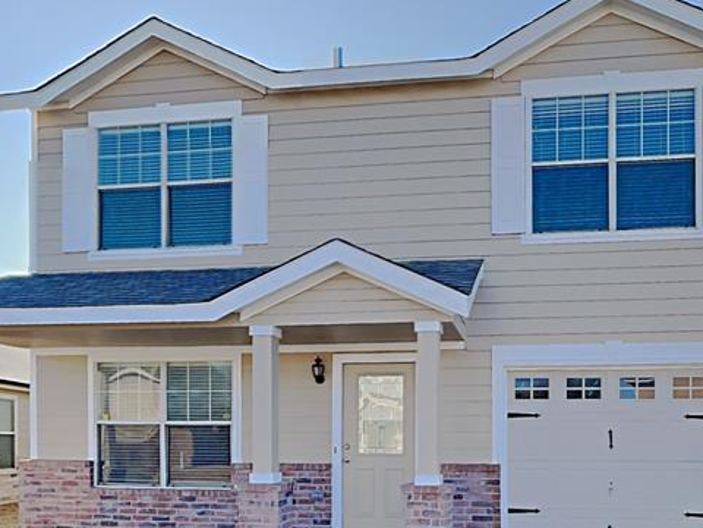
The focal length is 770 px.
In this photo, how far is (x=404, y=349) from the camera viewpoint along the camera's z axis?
355 inches

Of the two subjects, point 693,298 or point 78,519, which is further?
point 78,519

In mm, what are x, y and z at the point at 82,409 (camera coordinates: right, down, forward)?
(-3387, 1855, 9995)

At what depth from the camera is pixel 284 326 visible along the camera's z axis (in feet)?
26.2

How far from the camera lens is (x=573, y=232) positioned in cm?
867

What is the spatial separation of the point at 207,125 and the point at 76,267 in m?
2.47

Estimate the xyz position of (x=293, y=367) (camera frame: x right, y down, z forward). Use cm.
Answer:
(-69, 126, 942)

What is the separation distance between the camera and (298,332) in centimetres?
857

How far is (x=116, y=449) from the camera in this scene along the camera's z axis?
390 inches

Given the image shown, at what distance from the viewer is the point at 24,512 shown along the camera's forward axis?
996 cm

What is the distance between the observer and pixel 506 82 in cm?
901

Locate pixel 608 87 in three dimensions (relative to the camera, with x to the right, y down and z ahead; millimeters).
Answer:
(2967, -2031, 8668)

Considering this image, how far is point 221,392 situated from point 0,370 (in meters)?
9.09

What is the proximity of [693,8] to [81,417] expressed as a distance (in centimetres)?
879

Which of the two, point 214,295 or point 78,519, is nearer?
point 214,295

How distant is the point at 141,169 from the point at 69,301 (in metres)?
2.24

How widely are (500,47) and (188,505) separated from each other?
6.65 metres

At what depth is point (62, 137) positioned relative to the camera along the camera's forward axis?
10307mm

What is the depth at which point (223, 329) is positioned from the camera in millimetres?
8944

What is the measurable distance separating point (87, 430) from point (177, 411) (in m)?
1.22
